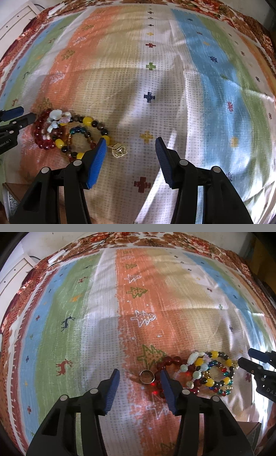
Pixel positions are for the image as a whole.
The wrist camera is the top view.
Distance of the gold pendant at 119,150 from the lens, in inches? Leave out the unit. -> 5.3
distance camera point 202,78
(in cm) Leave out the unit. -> 16.6
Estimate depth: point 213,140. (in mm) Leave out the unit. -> 133
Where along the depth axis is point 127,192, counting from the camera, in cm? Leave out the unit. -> 11.2
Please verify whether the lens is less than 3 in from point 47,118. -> no
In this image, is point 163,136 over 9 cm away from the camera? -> yes
